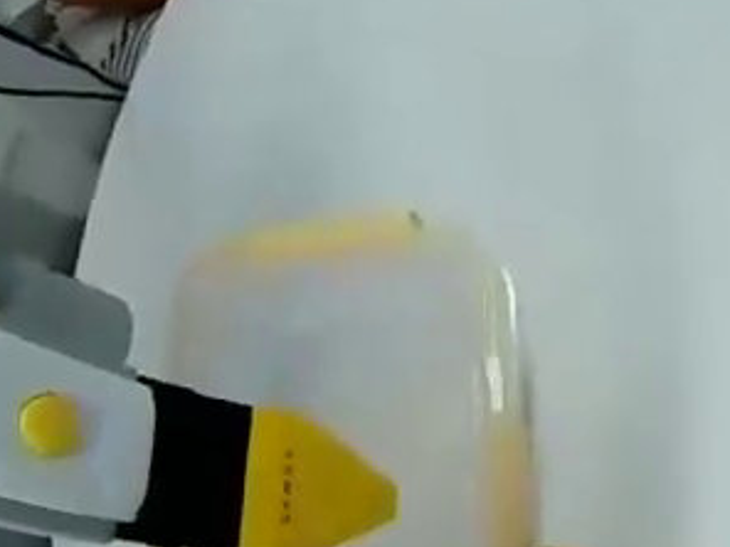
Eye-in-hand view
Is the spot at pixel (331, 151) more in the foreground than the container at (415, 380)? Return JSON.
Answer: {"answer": false}
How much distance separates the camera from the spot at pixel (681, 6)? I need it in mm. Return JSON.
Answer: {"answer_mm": 215}
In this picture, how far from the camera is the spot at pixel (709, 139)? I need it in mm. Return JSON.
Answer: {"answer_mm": 189}
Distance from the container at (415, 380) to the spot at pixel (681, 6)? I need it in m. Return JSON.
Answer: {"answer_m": 0.238}
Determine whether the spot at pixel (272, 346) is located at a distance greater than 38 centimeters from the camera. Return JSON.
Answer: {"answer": false}
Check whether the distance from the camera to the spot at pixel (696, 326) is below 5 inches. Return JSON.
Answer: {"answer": false}
